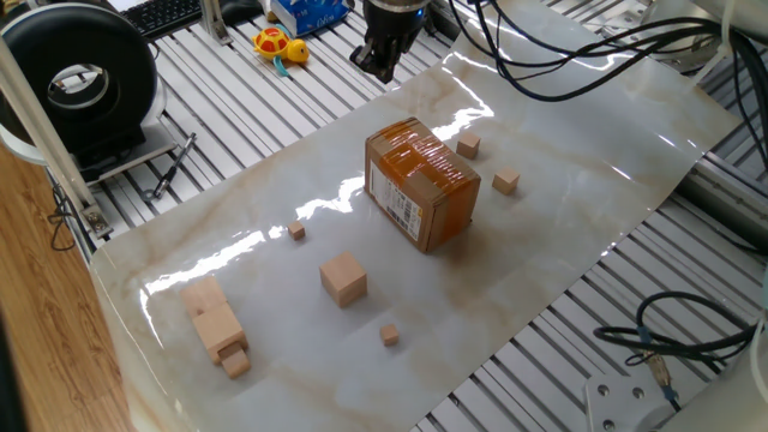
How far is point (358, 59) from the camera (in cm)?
68.3
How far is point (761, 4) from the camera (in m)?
0.343
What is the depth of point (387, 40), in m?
0.686
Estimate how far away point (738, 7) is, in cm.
35.7
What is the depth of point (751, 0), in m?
0.347
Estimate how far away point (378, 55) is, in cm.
73.9
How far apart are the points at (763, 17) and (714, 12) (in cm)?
4.2
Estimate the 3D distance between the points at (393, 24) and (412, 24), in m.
0.024
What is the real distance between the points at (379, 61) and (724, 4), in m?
0.437
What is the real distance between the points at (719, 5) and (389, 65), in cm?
43.4
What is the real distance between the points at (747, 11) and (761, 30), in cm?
1.5
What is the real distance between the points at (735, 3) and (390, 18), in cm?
36.0
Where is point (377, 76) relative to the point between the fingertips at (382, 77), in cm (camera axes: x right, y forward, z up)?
-0.7, -1.5, -0.2
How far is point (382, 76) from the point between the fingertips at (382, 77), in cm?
2.3
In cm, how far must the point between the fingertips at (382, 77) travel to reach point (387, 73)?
2.8
